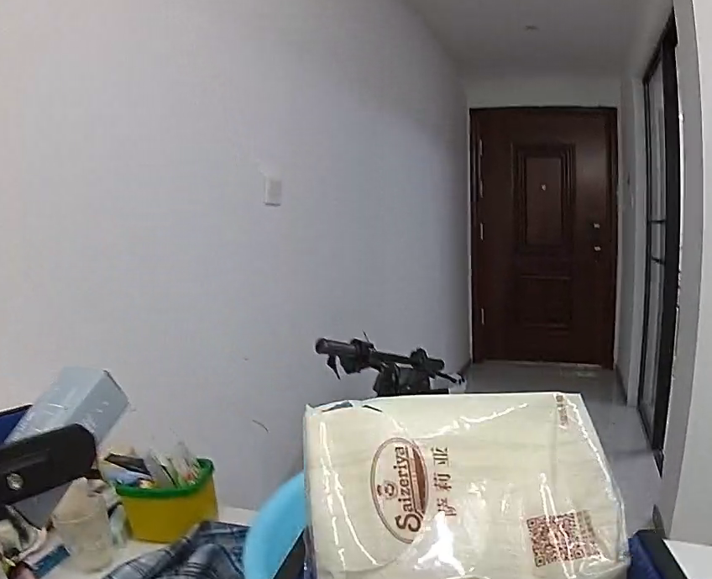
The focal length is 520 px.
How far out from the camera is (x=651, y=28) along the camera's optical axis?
2141 millimetres

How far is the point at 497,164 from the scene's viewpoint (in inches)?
161.61

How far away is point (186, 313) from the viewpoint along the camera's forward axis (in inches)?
47.38

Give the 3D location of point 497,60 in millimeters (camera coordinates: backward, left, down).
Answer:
(-3588, -960, -1791)

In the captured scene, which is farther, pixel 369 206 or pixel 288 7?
pixel 369 206

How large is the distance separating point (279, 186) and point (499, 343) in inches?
123.77

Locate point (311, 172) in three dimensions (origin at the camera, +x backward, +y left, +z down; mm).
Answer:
(-1771, 163, -407)

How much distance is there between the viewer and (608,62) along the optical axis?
129.17 inches

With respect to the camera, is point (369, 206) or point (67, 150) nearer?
point (67, 150)

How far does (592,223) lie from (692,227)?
260.0 centimetres

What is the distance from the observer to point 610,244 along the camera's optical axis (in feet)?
12.424

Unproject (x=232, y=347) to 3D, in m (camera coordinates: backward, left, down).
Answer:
(-1.368, 0.337, 0.144)

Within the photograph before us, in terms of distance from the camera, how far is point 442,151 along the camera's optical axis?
3.381 m

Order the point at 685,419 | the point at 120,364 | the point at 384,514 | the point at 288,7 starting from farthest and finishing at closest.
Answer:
the point at 288,7 → the point at 685,419 → the point at 120,364 → the point at 384,514

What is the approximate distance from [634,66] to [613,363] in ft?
7.949

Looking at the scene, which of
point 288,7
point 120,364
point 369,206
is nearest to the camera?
point 120,364

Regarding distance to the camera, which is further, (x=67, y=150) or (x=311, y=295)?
(x=311, y=295)

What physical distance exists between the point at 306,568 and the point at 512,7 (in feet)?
10.389

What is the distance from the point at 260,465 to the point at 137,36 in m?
1.193

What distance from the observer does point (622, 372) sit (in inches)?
134.41

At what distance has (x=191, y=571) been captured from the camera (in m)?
0.490

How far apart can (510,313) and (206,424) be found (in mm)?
3388

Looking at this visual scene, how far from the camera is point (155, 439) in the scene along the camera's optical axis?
3.521 feet
